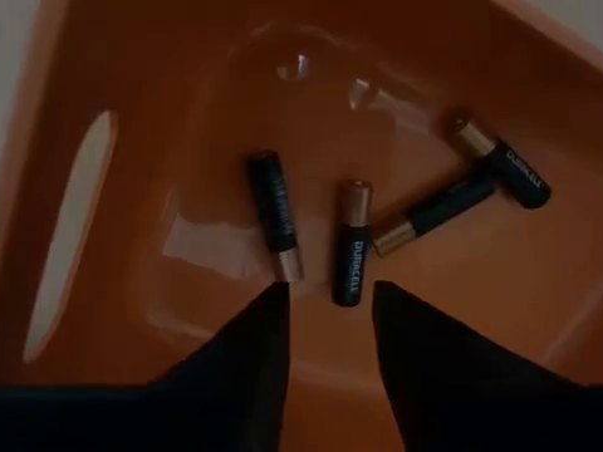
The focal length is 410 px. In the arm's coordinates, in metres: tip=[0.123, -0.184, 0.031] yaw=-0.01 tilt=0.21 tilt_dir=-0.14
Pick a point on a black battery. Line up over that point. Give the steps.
Black battery: pixel (349, 259)
Where the gripper would land: (302, 253)
Error right in the image ≈ 0.015 m
Error up in the image ≈ -0.001 m
Image right, in the arm's axes = (cos(yaw), sin(yaw)) = (cos(-0.01), sin(-0.01)) = (1.000, -0.010)
Image up, in the arm's axes = (-sin(yaw), cos(yaw)) = (0.010, 1.000)
Move = error right * image right + error up * image up = 0.015 * (1.000, -0.010) + (-0.001) * (0.010, 1.000) = (0.015, -0.001) m
Target = tip + move = (0.123, -0.184) + (0.015, -0.001) = (0.138, -0.185) m
Length of the move = sqrt(0.015^2 + (-0.001)^2) = 0.015 m
Lined up to begin with (within 0.02 m)? 0.015 < 0.02, so yes
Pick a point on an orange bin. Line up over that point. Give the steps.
Orange bin: pixel (588, 314)
Where the gripper would land: (302, 253)
Error right in the image ≈ 0.115 m
Error up in the image ≈ -0.034 m
Image right, in the arm's axes = (cos(yaw), sin(yaw)) = (cos(-0.01), sin(-0.01)) = (1.000, -0.010)
Image up, in the arm's axes = (-sin(yaw), cos(yaw)) = (0.010, 1.000)
Move = error right * image right + error up * image up = 0.115 * (1.000, -0.010) + (-0.034) * (0.010, 1.000) = (0.115, -0.035) m
Target = tip + move = (0.123, -0.184) + (0.115, -0.035) = (0.238, -0.219) m
Length of the move = sqrt(0.115^2 + (-0.035)^2) = 0.120 m
Lined up to begin with (within 0.02 m)? 0.120 >= 0.02, so no
